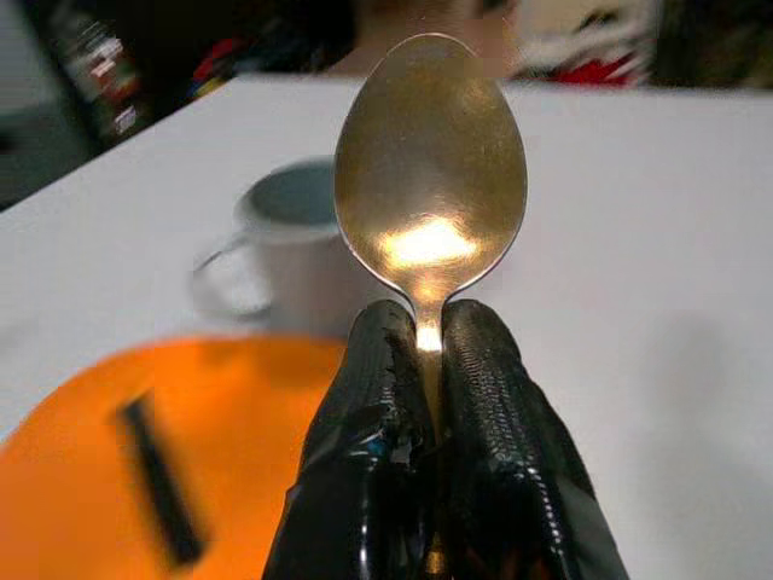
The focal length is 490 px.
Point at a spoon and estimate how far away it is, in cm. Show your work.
Position in the image: (430, 169)
Edge pixels: (335, 169), (505, 253)
Size in the image = √((505 − 335)² + (253 − 169)²) = 190 px
Physical size ≈ 4.5 cm
Distance = focal length × physical size ÷ size in the image = 490 × 4.5 ÷ 190 = 11.6 cm
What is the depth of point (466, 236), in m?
0.11
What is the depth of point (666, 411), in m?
0.22
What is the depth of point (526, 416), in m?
0.06
